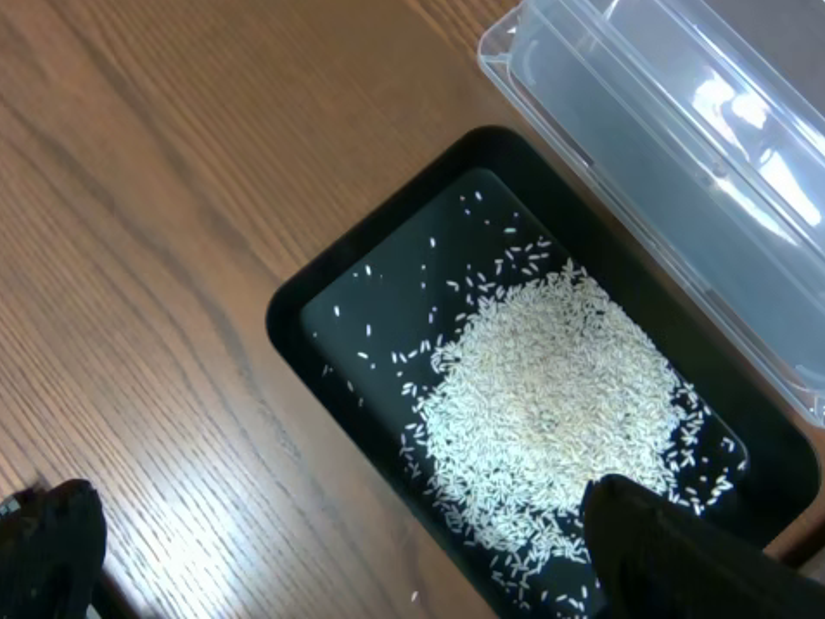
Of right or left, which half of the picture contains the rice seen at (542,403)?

right

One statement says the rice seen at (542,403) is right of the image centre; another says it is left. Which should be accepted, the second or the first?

the first

